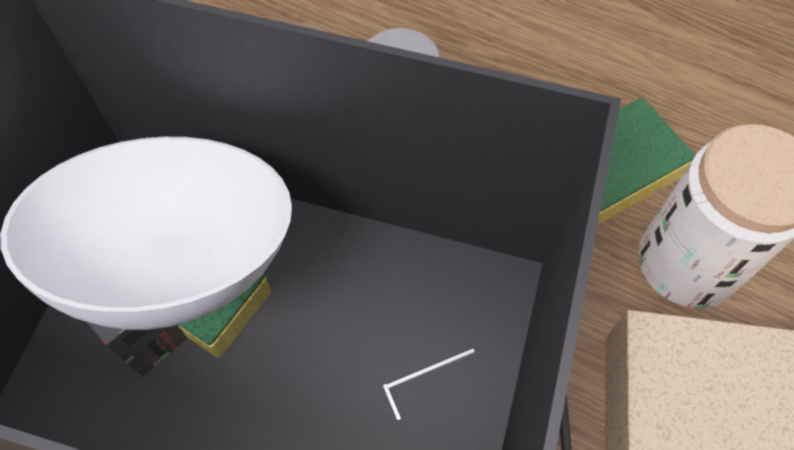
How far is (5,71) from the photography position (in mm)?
470

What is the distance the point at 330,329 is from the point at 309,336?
0.68 inches

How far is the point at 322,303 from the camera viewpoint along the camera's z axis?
58.4cm

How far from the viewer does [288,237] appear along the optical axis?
2.004 ft

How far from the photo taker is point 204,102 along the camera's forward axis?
0.529 m

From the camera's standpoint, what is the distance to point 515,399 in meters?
0.525

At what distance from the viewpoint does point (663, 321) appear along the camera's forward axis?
513 mm

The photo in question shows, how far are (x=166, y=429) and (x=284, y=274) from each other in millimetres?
146

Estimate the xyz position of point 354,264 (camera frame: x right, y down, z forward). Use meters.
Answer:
(-0.035, 0.032, 0.599)

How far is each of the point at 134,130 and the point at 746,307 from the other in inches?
20.19

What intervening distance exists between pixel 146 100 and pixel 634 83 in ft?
1.418

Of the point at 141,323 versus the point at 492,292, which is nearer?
the point at 141,323

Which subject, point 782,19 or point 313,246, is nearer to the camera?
point 313,246

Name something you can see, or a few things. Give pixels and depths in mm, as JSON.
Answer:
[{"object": "jar", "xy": [723, 217], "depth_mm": 476}, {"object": "hex key", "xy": [418, 374], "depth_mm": 555}]

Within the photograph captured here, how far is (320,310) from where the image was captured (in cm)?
58.2

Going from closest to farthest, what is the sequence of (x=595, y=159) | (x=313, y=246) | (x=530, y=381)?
(x=595, y=159) < (x=530, y=381) < (x=313, y=246)

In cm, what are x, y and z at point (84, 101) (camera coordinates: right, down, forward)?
(-23.9, -9.4, 56.3)

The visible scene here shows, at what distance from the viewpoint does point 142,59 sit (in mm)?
503
